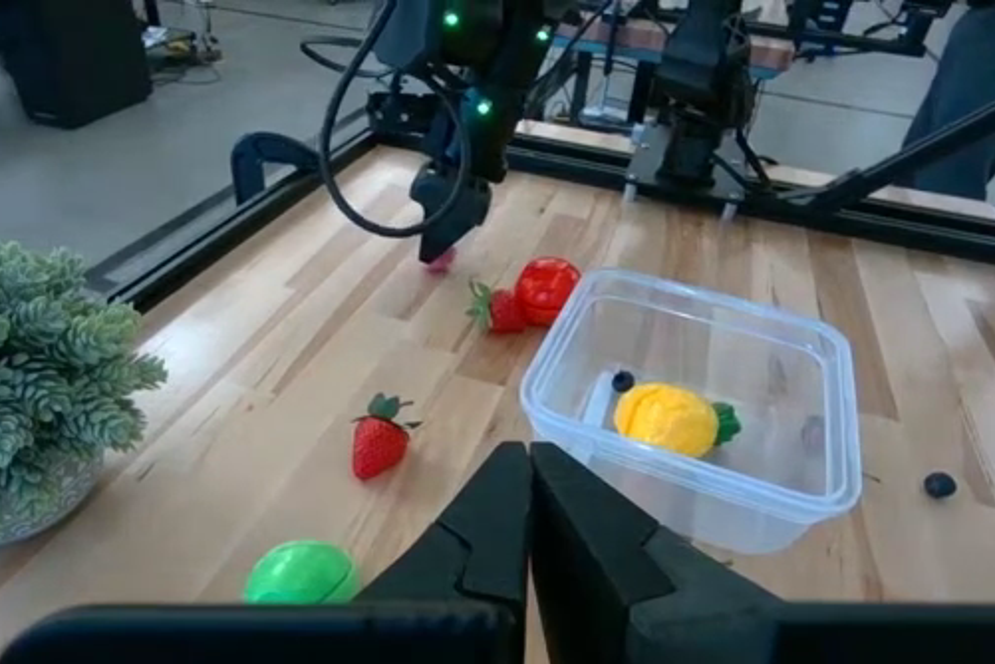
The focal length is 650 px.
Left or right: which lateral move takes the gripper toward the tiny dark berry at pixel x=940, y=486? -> right
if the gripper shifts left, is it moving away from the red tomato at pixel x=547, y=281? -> Yes
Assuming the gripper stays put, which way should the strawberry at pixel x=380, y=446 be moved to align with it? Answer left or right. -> right
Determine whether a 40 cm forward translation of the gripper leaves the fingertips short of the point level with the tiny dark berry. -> No
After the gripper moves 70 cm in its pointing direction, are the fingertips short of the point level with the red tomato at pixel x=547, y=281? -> No
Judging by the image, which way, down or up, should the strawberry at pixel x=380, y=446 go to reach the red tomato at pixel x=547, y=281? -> up
